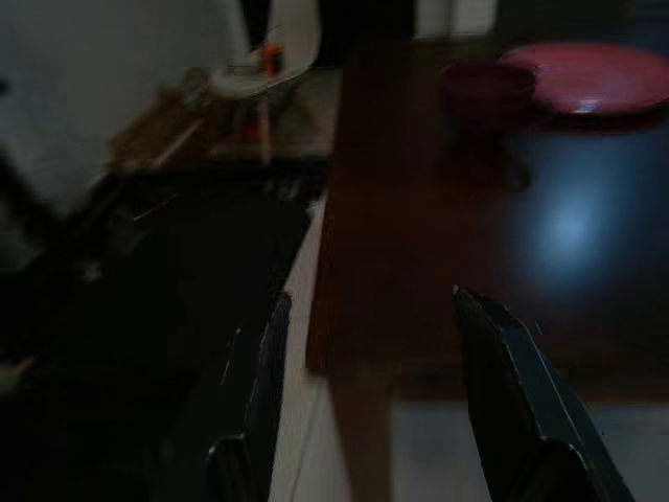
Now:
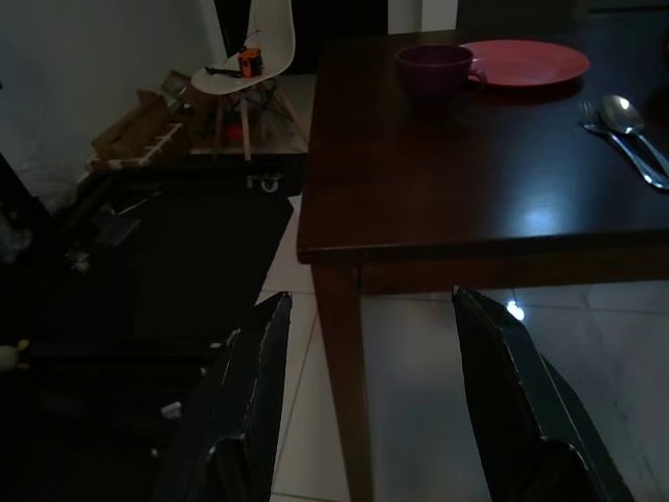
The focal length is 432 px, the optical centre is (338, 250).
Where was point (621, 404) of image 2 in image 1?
out of view
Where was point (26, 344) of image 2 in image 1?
[31, 362]
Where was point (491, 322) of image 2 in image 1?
on the gripper
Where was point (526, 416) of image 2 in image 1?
on the gripper
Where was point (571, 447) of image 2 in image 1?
on the gripper
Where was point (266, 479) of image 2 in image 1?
on the gripper
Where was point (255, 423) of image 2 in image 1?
on the gripper
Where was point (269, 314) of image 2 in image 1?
on the gripper
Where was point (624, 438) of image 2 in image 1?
out of view
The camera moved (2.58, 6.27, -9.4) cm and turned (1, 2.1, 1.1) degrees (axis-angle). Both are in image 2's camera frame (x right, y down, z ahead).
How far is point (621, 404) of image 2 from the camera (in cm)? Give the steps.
Same point in image 1: out of view, so can't triangulate
Depth ≈ 92.1 cm
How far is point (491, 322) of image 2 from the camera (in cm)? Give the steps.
Same point in image 1: it moves with the camera, so can't triangulate
Depth ≈ 9.0 cm
